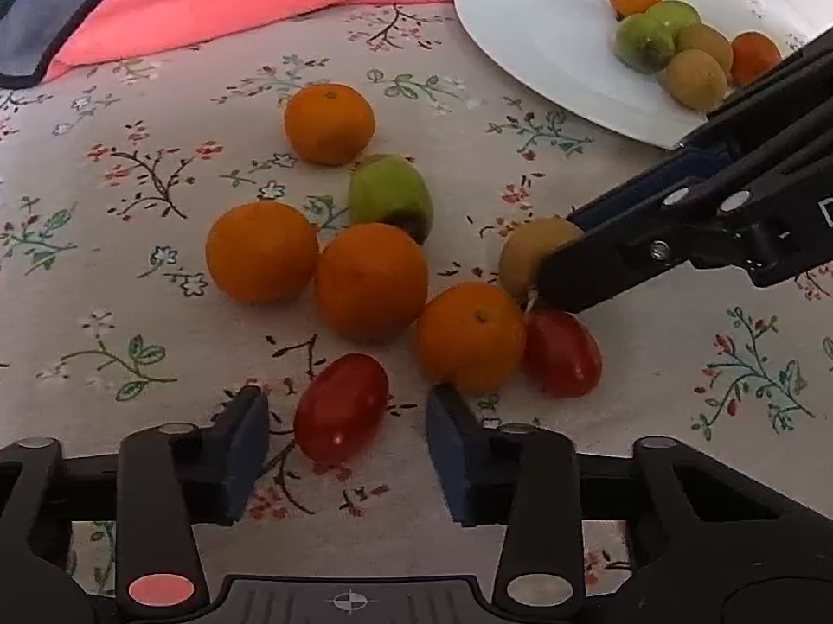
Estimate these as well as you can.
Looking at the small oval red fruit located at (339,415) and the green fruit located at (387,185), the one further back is the green fruit.
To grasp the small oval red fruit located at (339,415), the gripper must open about 3.0 cm.
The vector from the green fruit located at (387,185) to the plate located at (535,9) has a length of 18.4 cm.
